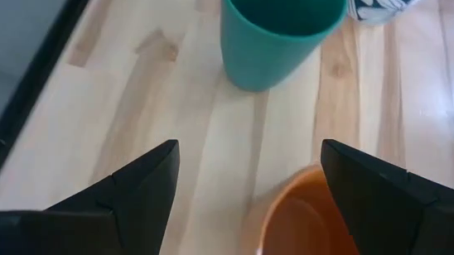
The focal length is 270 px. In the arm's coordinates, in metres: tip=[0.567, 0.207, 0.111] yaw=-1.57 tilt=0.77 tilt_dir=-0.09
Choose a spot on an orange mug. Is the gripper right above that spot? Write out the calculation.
Orange mug: at (312, 214)
Where the gripper would land: (232, 183)
Error right in the image ≈ 0.063 m
Error up in the image ≈ -0.022 m
Image right, in the arm's axes = (cos(yaw), sin(yaw)) = (cos(-1.57), sin(-1.57)) = (0.001, -1.000)
Image up, in the arm's axes = (-sin(yaw), cos(yaw)) = (1.000, 0.001)
Move = error right × image right + error up × image up = 0.063 × (0.001, -1.000) + (-0.022) × (1.000, 0.001) = (-0.022, -0.063) m
Goal = tip + move = (0.567, 0.207) + (-0.022, -0.063) = (0.545, 0.144) m
Distance to move = √((-0.022)² + (-0.063)²) = 0.067 m
Lined up (within 0.02 m)? 0.067 ≥ 0.02, so no
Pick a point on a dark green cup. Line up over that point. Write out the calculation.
Dark green cup: at (279, 18)
Where the gripper would land: (232, 183)
Error right in the image ≈ 0.032 m
Error up in the image ≈ 0.122 m
Image right, in the arm's axes = (cos(yaw), sin(yaw)) = (cos(-1.57), sin(-1.57)) = (0.001, -1.000)
Image up, in the arm's axes = (-sin(yaw), cos(yaw)) = (1.000, 0.001)
Move = error right × image right + error up × image up = 0.032 × (0.001, -1.000) + 0.122 × (1.000, 0.001) = (0.122, -0.032) m
Goal = tip + move = (0.567, 0.207) + (0.122, -0.032) = (0.689, 0.175) m
Distance to move = √(0.122² + (-0.032)²) = 0.126 m
Lined up to begin with (within 0.02 m)? 0.126 ≥ 0.02, so no
